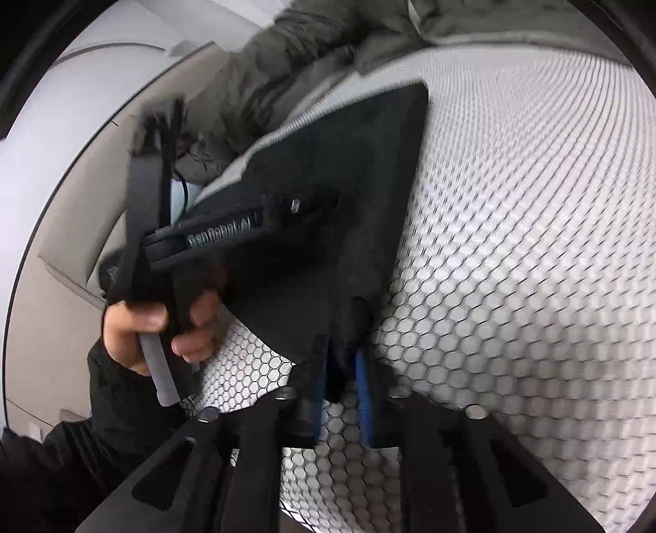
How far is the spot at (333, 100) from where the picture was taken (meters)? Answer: ~0.466 meters
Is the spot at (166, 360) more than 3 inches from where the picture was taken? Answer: Yep
